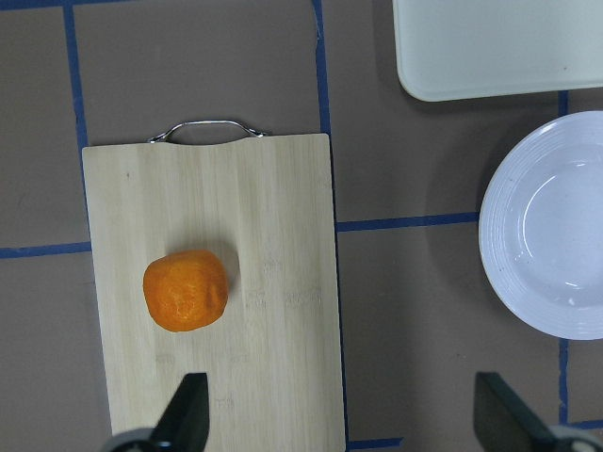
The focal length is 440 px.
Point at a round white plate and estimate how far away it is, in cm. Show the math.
Position in the image: (541, 216)
Edges: (540, 127), (540, 330)
Span in pixels = 330 − 127 = 203 px
Actual span ≈ 19.7 cm
Depth = focal length × actual span ÷ span in pixels = 440 × 19.7 ÷ 203 = 42.7 cm
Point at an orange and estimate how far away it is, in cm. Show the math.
Position in the image: (185, 284)
Edges: (146, 300), (227, 280)
Span in pixels = √((227 − 146)² + (300 − 280)²) = 83 px
Actual span ≈ 7.2 cm
Depth = focal length × actual span ÷ span in pixels = 440 × 7.2 ÷ 83 = 38.2 cm
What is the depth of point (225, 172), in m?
0.438
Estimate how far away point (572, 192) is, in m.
0.442
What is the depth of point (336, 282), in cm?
45.5
